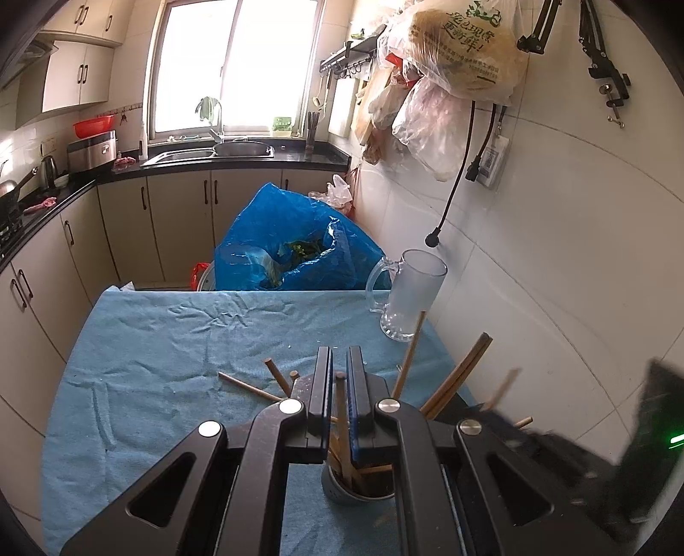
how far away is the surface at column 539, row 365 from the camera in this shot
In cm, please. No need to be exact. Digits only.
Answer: 36
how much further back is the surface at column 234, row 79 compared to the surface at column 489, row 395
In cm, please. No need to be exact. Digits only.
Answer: 81
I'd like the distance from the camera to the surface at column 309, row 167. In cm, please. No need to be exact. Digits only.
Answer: 124
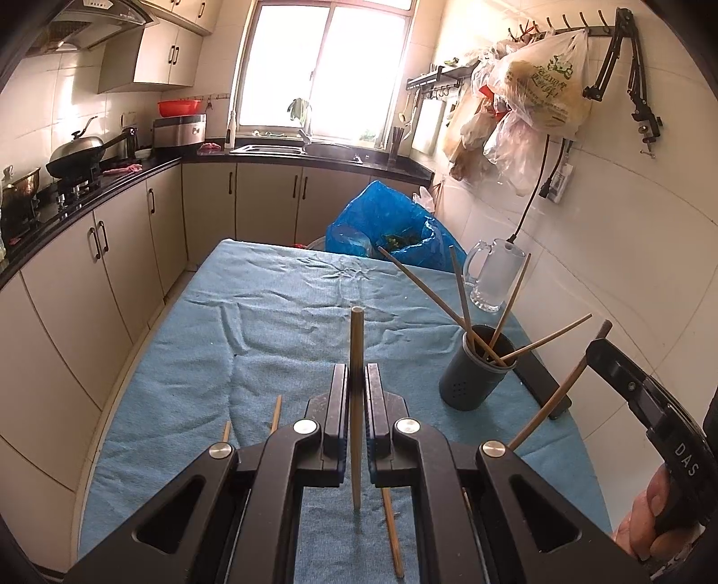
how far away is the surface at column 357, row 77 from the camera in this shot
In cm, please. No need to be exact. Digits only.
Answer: 150
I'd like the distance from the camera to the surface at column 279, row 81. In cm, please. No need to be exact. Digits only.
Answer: 148
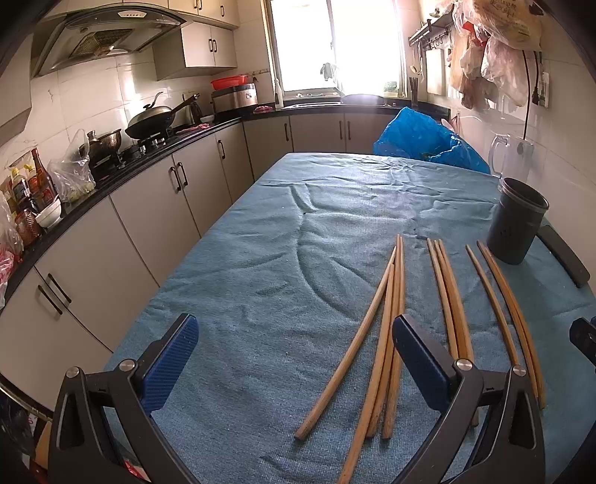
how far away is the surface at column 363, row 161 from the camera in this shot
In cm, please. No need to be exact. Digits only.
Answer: 53
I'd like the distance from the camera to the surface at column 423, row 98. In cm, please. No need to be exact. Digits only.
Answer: 136
